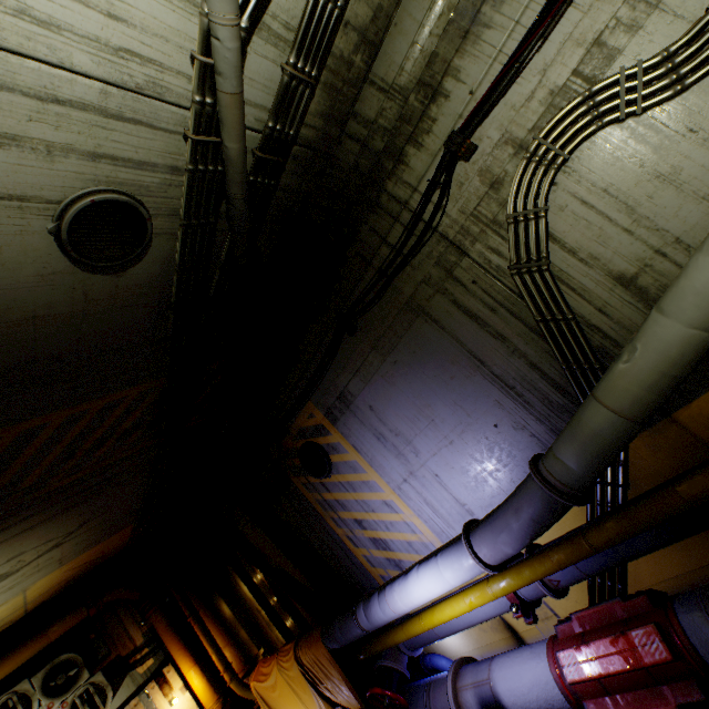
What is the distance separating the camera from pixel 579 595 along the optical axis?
5.02 metres

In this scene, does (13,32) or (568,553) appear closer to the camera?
(13,32)

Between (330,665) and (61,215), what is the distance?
8240mm

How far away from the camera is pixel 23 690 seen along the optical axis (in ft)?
24.6

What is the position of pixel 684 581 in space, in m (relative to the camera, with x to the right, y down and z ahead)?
(3.96, 2.72, 4.26)

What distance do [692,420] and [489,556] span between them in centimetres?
270

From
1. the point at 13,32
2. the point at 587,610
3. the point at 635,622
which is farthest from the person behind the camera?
the point at 587,610

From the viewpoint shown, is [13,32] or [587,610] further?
[587,610]

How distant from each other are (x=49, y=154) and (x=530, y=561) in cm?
612

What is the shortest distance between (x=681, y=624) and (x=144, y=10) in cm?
694

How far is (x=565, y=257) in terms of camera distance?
13.4 ft

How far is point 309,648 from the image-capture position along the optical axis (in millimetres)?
7000

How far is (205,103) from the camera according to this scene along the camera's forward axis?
3141 mm

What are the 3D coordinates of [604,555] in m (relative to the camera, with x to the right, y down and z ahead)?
(2.81, 2.26, 3.99)

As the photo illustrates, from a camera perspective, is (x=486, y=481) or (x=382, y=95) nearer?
(x=382, y=95)

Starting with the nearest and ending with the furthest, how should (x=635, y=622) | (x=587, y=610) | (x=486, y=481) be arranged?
(x=635, y=622) < (x=587, y=610) < (x=486, y=481)

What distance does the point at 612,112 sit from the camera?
3.57 metres

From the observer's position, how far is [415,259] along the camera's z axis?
5074 mm

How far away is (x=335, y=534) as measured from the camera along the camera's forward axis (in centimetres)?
761

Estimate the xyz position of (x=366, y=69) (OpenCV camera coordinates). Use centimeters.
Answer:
(14, -345, 429)

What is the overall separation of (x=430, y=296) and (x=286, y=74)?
10.0 feet

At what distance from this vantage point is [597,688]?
3.86 metres

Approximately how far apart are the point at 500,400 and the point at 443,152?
333 cm
